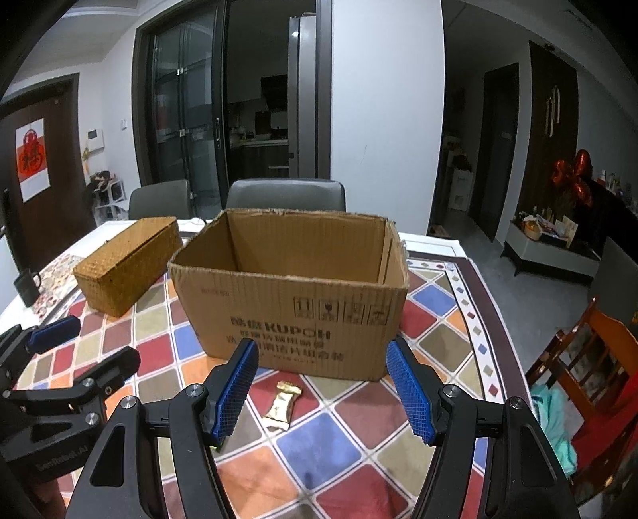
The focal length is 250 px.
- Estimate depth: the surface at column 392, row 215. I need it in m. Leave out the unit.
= 1.357
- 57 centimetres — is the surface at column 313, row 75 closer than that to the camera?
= Nope.
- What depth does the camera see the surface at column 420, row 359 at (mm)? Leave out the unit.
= 300
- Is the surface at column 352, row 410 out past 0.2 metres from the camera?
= Yep.
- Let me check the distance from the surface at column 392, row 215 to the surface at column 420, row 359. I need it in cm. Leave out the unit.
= 118.3
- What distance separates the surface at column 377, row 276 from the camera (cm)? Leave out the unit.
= 35.3
